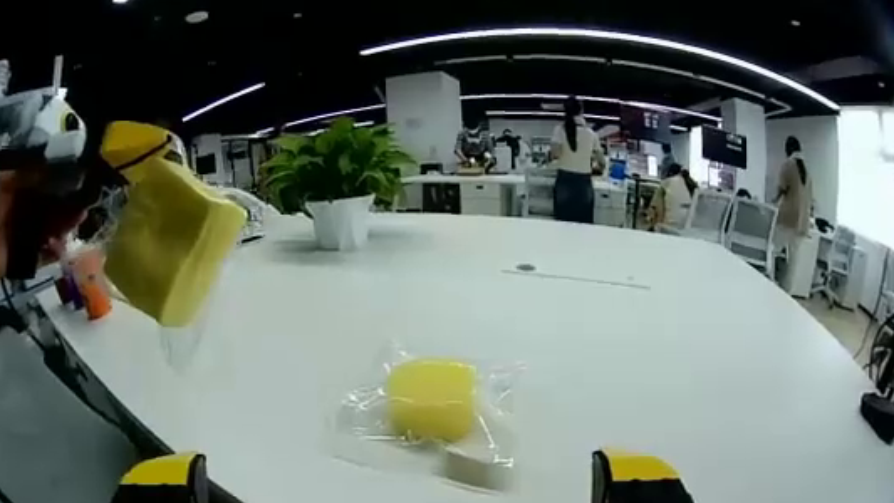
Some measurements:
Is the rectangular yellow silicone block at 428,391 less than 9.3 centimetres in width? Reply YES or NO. YES
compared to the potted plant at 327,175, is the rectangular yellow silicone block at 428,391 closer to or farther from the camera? closer
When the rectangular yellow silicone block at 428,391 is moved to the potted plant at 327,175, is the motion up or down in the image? up
